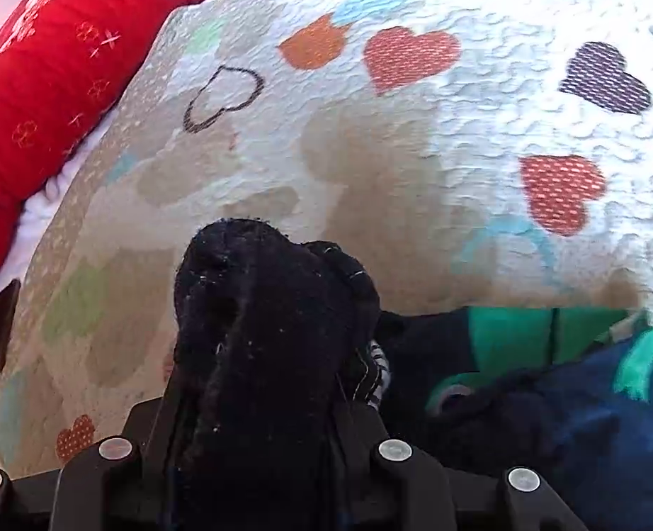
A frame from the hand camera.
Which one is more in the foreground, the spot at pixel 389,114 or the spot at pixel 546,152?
Measured from the camera, the closer of the spot at pixel 389,114 and the spot at pixel 546,152 is the spot at pixel 546,152.
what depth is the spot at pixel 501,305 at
As far as I can tell, the spot at pixel 501,305 is 21.6 centimeters from the camera.
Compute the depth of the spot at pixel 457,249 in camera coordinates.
The spot at pixel 457,249 has a depth from the camera of 24.3 centimeters.
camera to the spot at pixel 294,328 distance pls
Seen from the camera, the spot at pixel 294,328 lies at a depth of 9.4 centimeters.
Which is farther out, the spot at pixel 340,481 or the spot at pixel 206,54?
In terms of distance to the camera, between the spot at pixel 340,481 and the spot at pixel 206,54 the larger belongs to the spot at pixel 206,54.
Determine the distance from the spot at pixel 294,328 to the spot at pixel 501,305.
From the spot at pixel 294,328 to the spot at pixel 501,305 it is 15.7 centimeters.
